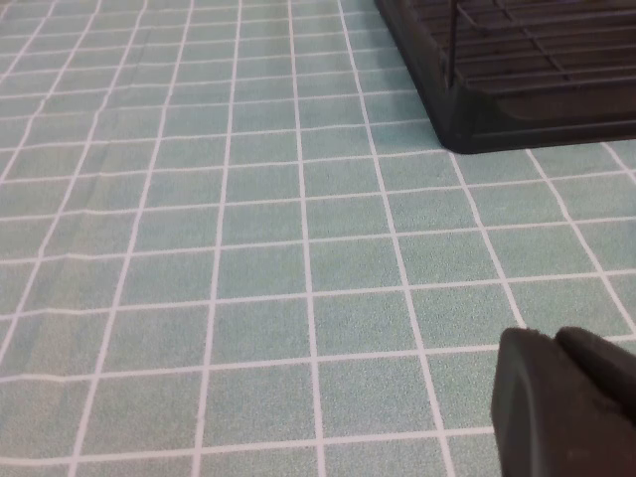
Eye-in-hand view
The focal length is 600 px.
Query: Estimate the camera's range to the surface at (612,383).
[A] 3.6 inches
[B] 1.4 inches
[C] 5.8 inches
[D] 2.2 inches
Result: A
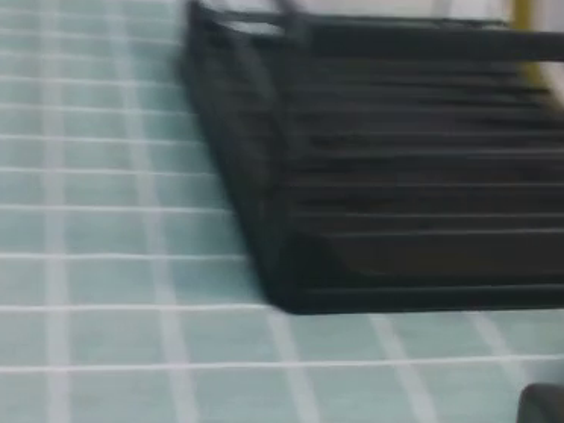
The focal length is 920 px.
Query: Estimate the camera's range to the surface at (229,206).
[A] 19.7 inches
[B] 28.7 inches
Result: A
